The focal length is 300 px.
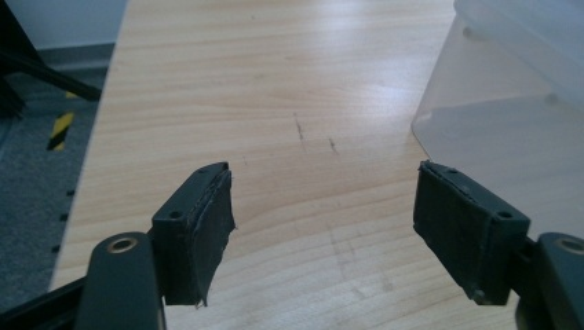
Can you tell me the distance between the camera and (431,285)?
0.159m

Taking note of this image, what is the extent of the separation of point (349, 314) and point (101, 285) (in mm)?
126

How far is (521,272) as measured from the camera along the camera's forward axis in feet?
0.218

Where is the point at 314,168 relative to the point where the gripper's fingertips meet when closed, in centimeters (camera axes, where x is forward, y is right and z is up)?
(9.4, 0.6, 0.5)

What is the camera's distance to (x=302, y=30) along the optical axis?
1.080ft

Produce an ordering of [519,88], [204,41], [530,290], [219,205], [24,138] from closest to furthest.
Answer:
[530,290] < [219,205] < [519,88] < [204,41] < [24,138]

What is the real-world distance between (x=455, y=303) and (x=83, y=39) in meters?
1.567

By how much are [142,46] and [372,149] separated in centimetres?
25.0

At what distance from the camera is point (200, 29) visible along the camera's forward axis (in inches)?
12.76

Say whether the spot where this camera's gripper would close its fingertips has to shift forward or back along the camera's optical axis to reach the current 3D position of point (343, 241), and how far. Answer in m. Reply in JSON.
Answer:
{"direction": "forward", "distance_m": 0.060}

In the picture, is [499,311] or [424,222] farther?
[499,311]

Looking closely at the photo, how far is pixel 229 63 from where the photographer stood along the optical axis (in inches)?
11.20

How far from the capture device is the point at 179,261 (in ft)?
0.228

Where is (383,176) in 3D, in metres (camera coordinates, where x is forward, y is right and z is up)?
(0.204, 0.062, -0.008)

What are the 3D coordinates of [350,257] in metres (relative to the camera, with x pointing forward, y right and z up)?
(0.168, 0.033, -0.052)

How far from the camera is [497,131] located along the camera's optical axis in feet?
0.520

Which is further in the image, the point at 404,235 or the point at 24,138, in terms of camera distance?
the point at 24,138

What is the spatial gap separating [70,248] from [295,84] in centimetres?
20.1

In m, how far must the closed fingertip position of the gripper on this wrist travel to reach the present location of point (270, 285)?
0.075

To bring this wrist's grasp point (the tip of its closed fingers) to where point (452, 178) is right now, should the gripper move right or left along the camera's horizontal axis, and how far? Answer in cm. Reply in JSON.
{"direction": "right", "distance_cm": 3.7}

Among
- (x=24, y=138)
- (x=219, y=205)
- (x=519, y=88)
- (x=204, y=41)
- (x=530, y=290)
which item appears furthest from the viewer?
(x=24, y=138)

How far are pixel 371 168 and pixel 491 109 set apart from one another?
0.078 metres

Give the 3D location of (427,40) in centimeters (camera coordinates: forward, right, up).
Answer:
(32.3, 14.7, 13.5)

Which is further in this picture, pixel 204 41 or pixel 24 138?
pixel 24 138

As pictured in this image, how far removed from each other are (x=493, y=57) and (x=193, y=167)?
7.34 inches

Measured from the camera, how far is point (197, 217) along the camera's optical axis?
7.3 cm

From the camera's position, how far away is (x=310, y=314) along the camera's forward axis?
0.490 ft
